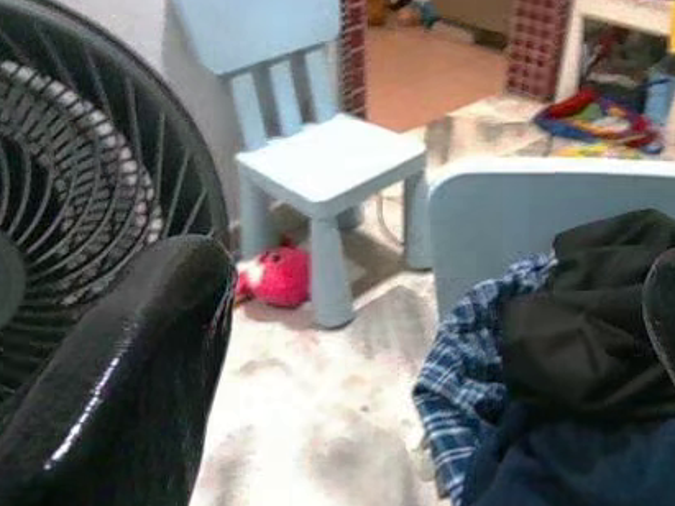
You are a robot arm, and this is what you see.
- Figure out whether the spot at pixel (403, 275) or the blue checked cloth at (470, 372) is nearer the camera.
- the blue checked cloth at (470, 372)
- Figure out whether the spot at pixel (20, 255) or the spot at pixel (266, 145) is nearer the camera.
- the spot at pixel (20, 255)
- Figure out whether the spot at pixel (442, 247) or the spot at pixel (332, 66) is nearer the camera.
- the spot at pixel (442, 247)
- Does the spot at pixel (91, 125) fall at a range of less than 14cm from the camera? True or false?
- false
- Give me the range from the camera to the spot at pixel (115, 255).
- 35.5cm
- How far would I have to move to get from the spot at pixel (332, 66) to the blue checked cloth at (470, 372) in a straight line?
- 113.8cm
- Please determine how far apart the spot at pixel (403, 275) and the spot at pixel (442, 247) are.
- 89.2cm
